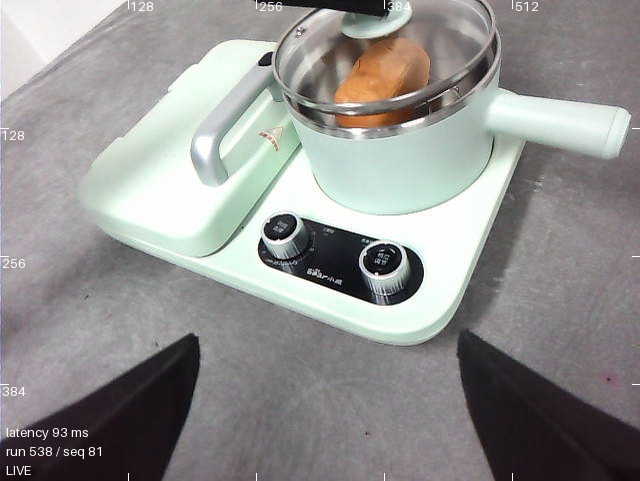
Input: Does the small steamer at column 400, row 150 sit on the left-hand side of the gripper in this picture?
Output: No
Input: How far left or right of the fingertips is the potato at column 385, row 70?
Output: Seen from the wrist camera, the potato at column 385, row 70 is offset from the fingertips by 4.0 cm right.
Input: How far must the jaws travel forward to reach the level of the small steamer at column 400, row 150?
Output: Along the gripper's pointing direction, the small steamer at column 400, row 150 lies ahead of the fingertips by 19.4 cm.
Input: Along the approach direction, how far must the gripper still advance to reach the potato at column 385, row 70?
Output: The approach depth from the fingertips to the potato at column 385, row 70 is about 23.5 cm.
